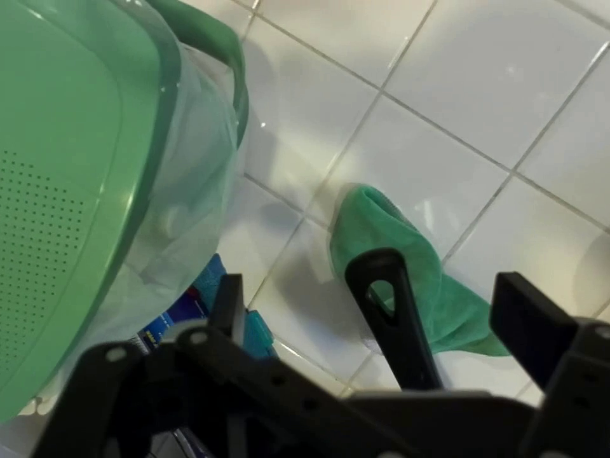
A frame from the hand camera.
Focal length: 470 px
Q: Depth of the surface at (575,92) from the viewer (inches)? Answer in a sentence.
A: The range from the camera to the surface at (575,92) is 13.1 in.
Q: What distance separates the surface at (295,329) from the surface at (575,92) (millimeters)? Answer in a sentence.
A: The surface at (295,329) and the surface at (575,92) are 285 mm apart.
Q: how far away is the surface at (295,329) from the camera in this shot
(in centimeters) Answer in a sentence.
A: Relative to the camera, the surface at (295,329) sits at a depth of 42.6 cm.
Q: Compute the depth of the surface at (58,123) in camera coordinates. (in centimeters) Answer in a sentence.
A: Relative to the camera, the surface at (58,123) sits at a depth of 16.7 cm.
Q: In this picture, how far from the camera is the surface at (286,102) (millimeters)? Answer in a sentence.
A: The distance from the camera to the surface at (286,102) is 378 mm.
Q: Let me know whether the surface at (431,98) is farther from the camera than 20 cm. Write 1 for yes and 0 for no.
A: 1
